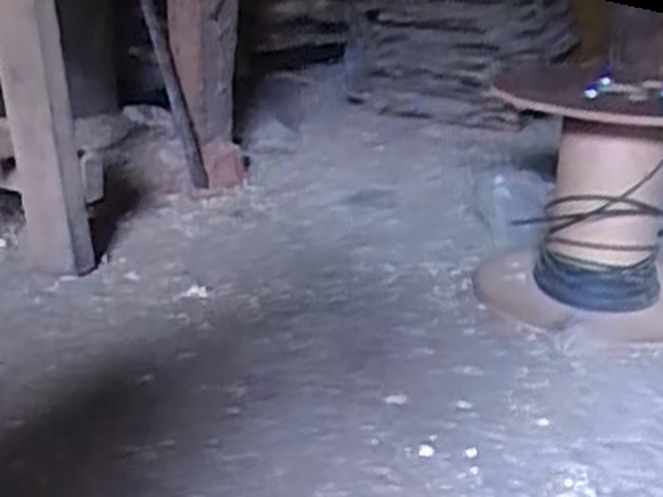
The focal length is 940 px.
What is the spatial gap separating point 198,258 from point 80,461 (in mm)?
447

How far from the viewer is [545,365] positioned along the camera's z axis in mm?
952

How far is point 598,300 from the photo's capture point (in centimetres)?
102.5

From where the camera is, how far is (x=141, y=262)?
1.17 metres

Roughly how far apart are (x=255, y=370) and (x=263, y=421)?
79 mm

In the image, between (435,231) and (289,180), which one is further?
(289,180)

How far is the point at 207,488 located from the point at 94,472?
9.5cm

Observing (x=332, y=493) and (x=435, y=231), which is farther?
(x=435, y=231)

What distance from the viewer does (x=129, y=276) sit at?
1.12 metres

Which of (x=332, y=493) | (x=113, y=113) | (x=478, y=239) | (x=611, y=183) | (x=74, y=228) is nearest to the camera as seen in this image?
(x=332, y=493)

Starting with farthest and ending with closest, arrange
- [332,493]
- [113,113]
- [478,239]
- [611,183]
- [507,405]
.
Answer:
[113,113] → [478,239] → [611,183] → [507,405] → [332,493]

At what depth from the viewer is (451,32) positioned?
1560 millimetres

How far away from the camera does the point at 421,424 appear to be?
2.812ft

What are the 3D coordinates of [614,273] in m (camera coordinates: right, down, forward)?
(0.312, 0.027, 1.028)

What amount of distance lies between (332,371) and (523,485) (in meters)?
0.24

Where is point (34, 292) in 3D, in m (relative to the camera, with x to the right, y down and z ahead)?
(-0.335, 0.049, 1.072)

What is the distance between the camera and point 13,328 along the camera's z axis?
0.97m

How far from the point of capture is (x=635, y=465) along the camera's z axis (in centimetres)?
79.8

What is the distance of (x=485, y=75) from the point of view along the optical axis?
5.488ft

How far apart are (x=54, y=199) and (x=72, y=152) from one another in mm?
71

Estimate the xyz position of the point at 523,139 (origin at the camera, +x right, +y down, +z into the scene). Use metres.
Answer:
(0.343, -0.195, 1.671)

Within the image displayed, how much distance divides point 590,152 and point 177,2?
790 millimetres

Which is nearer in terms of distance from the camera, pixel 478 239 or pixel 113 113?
pixel 478 239
